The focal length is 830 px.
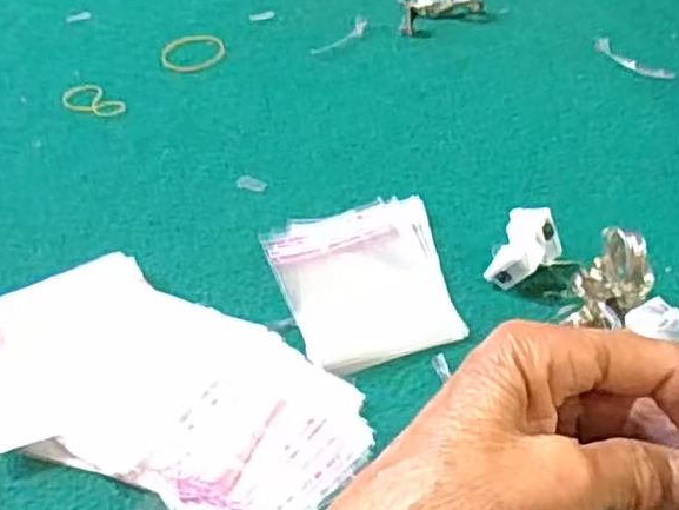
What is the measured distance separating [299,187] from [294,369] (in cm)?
13.4

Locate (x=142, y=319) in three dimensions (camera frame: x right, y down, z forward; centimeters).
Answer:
(-9.2, 3.0, 38.7)

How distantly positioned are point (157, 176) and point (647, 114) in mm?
285

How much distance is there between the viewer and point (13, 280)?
0.428 metres

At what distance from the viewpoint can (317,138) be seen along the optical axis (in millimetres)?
492

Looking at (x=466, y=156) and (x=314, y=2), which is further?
(x=314, y=2)

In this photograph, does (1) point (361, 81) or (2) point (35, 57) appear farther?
(2) point (35, 57)

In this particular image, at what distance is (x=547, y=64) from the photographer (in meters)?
0.522

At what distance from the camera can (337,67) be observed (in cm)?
54.1

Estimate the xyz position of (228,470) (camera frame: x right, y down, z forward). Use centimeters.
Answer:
(-4.4, 8.6, 32.9)

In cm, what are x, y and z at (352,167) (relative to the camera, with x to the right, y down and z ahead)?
(0.7, -4.9, 46.8)

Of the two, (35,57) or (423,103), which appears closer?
(423,103)

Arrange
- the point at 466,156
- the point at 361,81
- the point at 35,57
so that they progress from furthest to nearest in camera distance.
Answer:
the point at 35,57, the point at 361,81, the point at 466,156

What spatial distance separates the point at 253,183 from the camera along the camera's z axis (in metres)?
0.465

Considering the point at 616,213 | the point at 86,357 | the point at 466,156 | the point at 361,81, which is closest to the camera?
the point at 86,357

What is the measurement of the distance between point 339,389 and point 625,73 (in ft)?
0.941

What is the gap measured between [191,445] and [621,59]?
35.5 cm

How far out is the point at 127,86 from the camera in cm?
55.0

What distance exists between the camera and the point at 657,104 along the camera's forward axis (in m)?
0.483

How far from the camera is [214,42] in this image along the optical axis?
0.573 m

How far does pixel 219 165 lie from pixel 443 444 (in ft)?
0.968

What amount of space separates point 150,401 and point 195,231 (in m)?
0.113

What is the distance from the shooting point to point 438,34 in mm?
558
